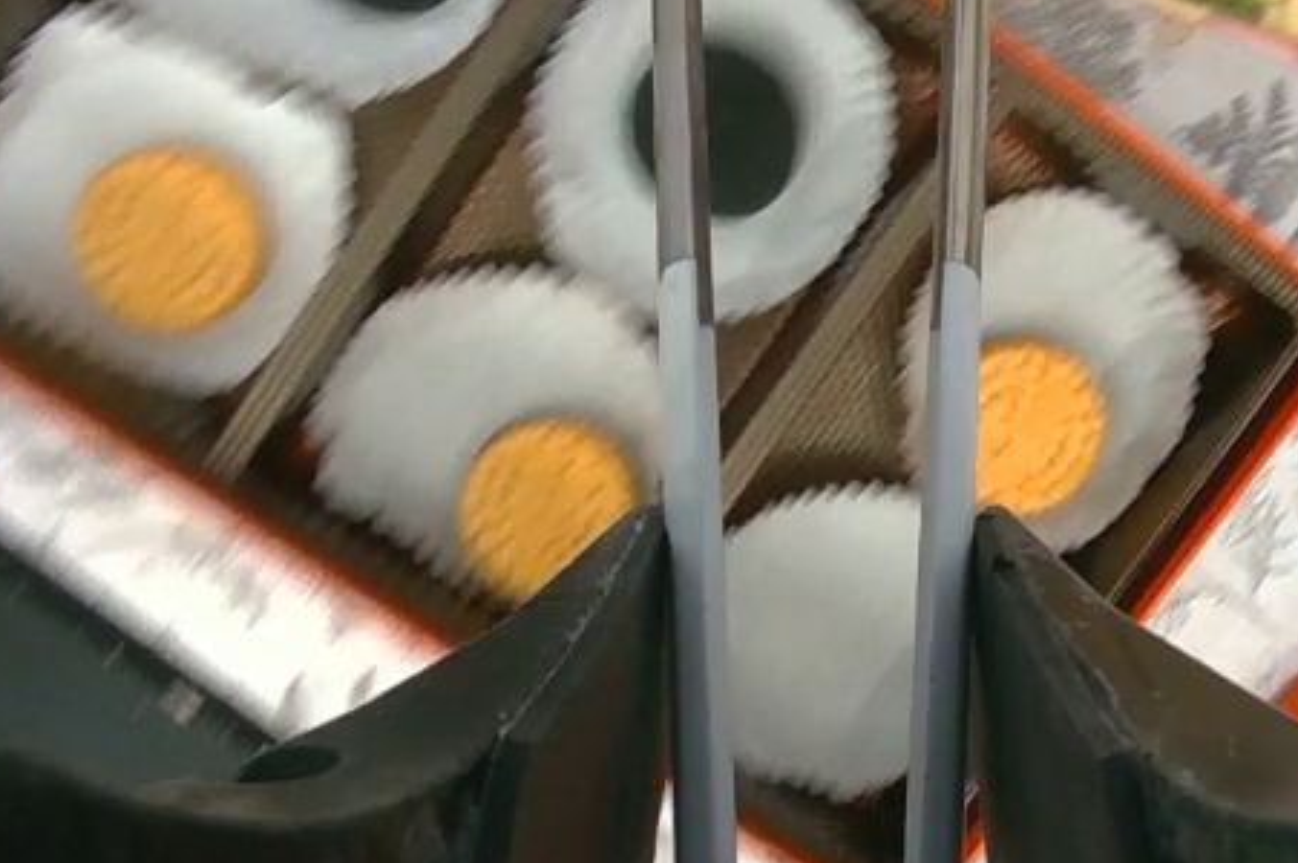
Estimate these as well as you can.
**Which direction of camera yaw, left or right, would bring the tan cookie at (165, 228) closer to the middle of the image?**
left

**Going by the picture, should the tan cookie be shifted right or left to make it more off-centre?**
left

